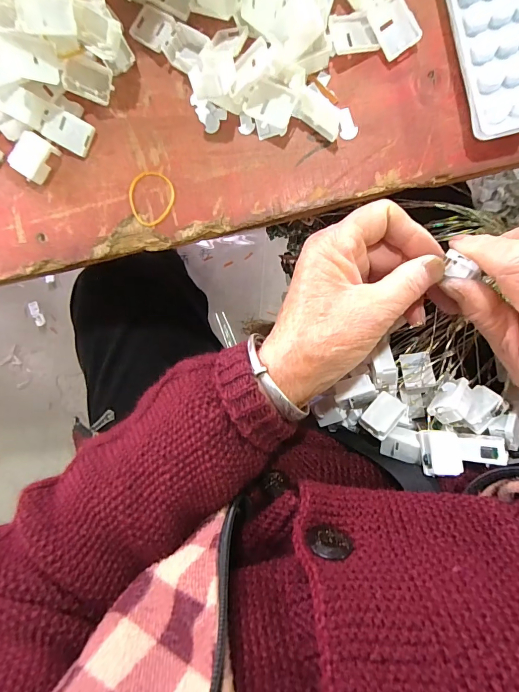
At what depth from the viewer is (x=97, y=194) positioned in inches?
8.84

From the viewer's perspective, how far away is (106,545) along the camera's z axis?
0.652 ft

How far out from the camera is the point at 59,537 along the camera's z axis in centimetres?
19.4

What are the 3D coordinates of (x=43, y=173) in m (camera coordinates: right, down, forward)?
(-0.135, -0.107, 0.224)

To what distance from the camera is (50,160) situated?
0.224m

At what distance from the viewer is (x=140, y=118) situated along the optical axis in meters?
0.221

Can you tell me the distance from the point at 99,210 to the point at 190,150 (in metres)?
0.067

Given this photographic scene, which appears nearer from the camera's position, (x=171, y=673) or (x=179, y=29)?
(x=171, y=673)

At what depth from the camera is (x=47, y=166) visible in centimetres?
22.5

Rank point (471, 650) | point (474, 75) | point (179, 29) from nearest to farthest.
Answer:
point (471, 650)
point (474, 75)
point (179, 29)

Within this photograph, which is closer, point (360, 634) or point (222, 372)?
point (360, 634)

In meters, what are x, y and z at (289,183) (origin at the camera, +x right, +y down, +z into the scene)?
(0.018, -0.095, 0.210)

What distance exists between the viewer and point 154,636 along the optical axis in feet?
0.488

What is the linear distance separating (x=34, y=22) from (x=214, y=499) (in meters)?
0.268

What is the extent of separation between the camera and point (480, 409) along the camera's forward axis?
22.3 centimetres

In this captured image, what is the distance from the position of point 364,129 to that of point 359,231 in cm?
6.4

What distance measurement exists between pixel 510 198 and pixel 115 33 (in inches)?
26.15

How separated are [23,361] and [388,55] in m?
0.916

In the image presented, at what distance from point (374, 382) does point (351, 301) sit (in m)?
0.075

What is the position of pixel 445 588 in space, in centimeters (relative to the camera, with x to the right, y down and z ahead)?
(7.3, 9.5, 14.2)

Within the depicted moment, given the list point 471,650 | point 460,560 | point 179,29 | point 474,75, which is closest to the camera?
point 471,650

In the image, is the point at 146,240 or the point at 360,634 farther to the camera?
the point at 146,240

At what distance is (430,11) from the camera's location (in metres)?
0.197
